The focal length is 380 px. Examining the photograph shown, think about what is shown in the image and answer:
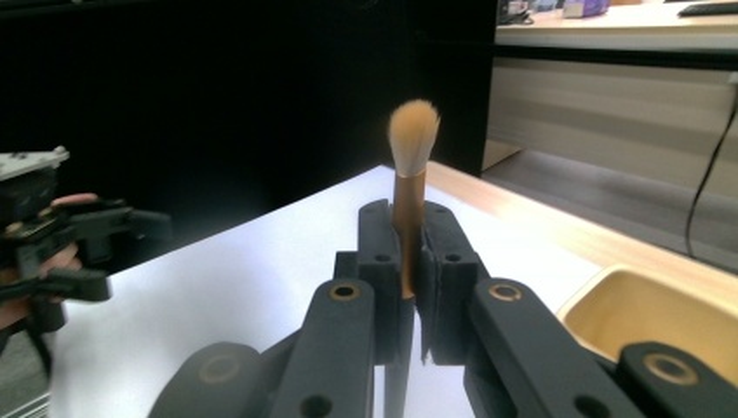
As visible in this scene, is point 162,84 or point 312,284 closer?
point 312,284

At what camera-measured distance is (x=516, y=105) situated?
1611 millimetres

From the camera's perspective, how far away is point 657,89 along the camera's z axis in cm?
118.2

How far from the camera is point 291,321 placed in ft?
1.253

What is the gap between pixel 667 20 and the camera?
1161 millimetres

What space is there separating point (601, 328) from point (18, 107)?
1.114 m

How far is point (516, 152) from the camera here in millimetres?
2121

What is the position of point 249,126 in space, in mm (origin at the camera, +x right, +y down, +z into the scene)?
(-355, -245, 1131)

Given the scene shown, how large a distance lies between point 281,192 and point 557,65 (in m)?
1.113

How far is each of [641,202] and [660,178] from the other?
347mm

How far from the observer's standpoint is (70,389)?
0.341 m

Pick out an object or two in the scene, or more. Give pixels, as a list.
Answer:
- makeup brush (411,187)

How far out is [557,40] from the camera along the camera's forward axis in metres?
1.119

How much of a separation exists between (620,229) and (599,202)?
19.8 cm

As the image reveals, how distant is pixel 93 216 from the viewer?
33.7cm

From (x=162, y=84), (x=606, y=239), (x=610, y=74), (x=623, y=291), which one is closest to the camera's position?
(x=623, y=291)

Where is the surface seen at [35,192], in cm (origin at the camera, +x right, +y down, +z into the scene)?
(-26.7, -1.2, 30.1)

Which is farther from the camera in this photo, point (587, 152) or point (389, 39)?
point (587, 152)
